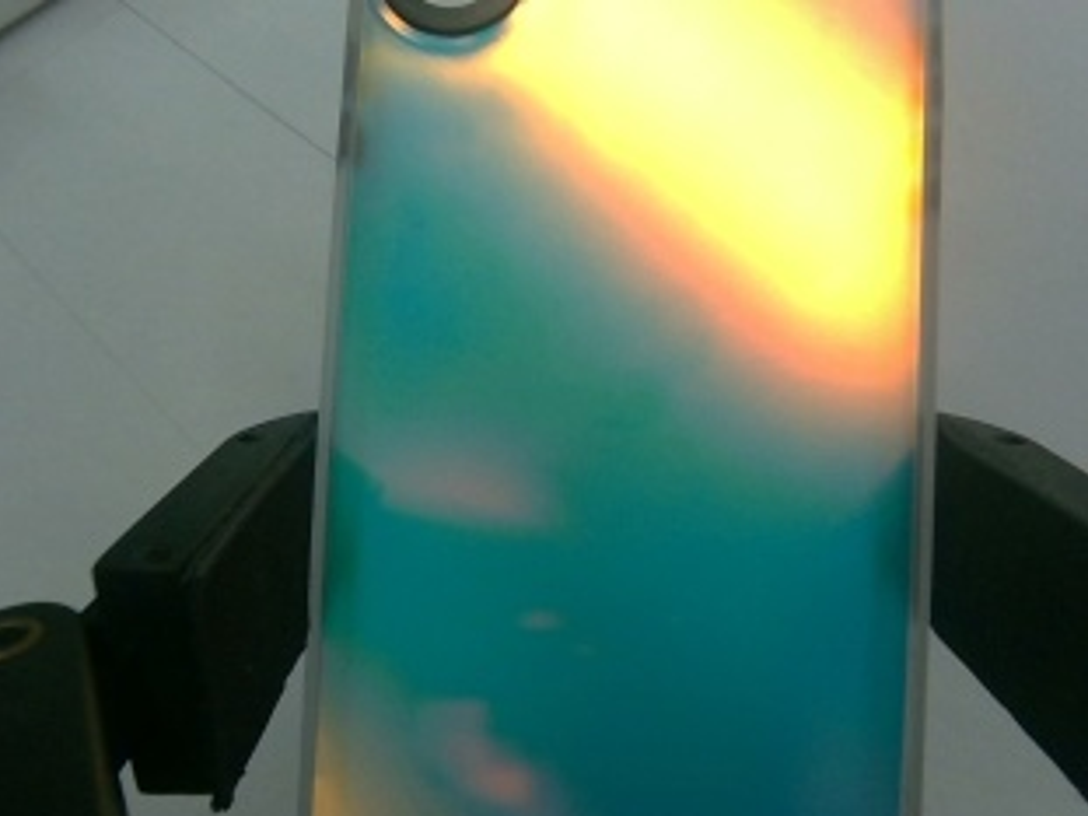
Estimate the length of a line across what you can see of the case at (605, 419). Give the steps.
Real size ≈ 6.7 cm
Endpoints: (322, 415), (927, 425)
Size in the image = √((927 - 322)² + (425 - 415)²) = 605 px
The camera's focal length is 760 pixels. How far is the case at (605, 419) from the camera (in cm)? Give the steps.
Distance = focal length · real size / size in the image = 760 · 6.7 / 605 = 8.4 cm
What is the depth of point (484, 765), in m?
0.08
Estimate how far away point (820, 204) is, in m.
0.09
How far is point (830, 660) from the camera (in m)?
0.08
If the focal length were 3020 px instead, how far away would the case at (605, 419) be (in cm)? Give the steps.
Distance = focal length · real size / size in the image = 3020 · 6.7 / 605 = 33.4 cm
